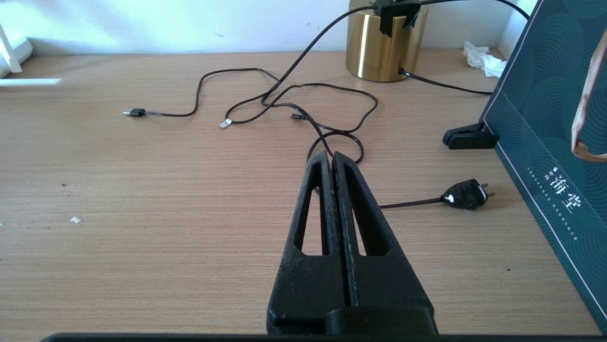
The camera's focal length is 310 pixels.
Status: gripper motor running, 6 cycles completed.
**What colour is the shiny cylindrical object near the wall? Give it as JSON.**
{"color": "gold"}

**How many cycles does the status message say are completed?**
6 cycles

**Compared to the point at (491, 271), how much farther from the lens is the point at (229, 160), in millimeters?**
101

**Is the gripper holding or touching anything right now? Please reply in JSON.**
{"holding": null, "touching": null}

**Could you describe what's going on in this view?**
A black gripper with its fingers together points out over a light wood-grain surface. Thin black cables lie in loose loops across it, and a shiny gold cylindrical object stands near the pale wall at the back. On the right there is a dark teal panel with white characters, with a crumpled white tissue-like item behind it.

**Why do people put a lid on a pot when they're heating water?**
A lid keeps the heat in, so the water boils faster.

